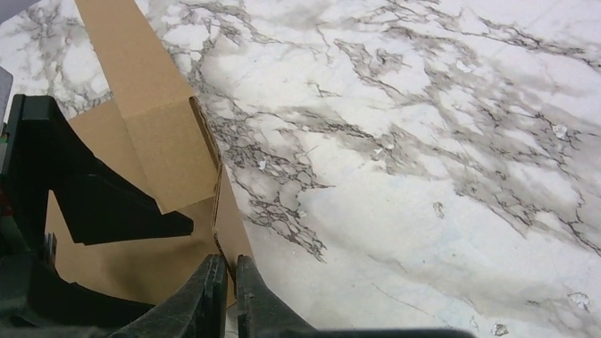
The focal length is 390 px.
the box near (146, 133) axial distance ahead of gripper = 1.4 inches
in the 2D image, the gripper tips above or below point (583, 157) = Below
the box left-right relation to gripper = Left
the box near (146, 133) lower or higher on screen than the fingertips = Higher
